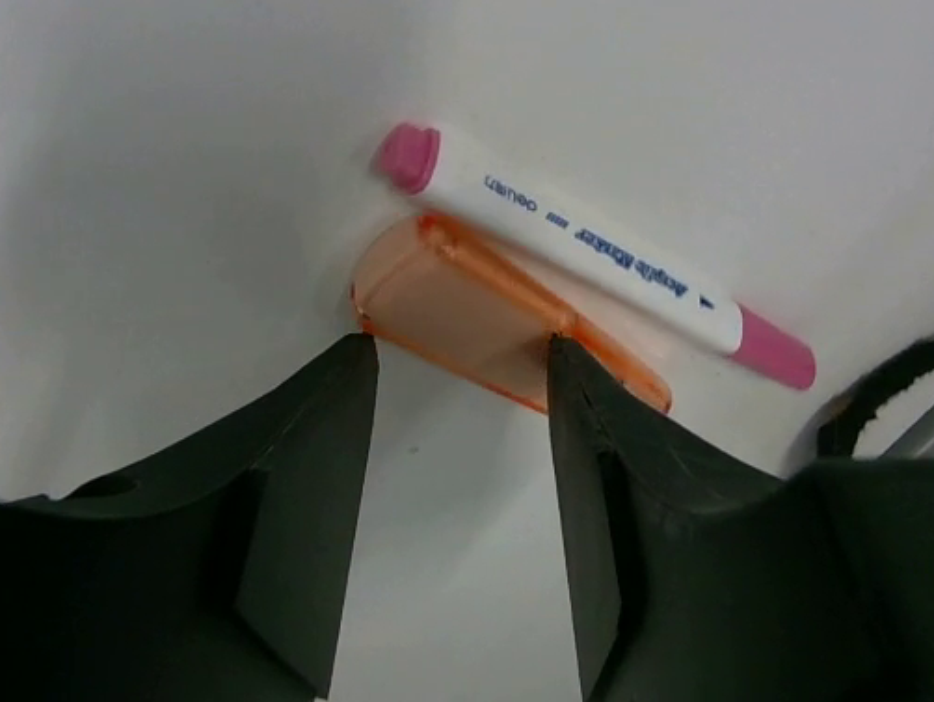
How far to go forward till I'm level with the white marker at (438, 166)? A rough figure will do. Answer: roughly 0.02 meters
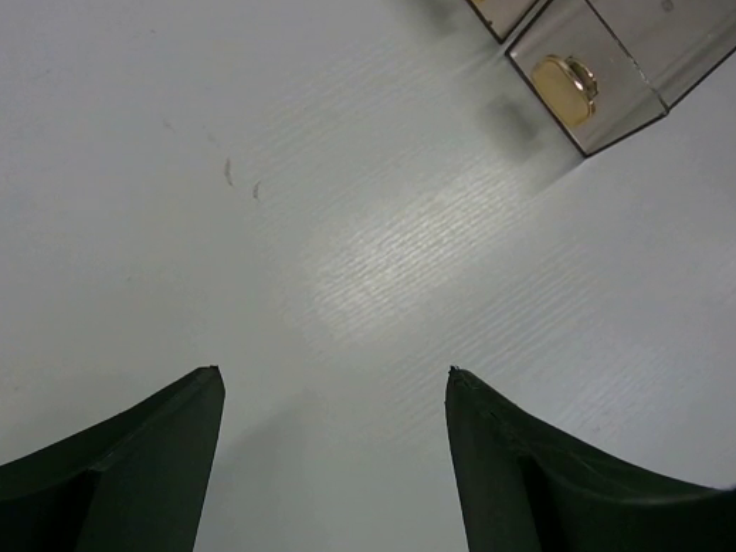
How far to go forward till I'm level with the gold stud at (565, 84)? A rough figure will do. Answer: roughly 0.18 meters
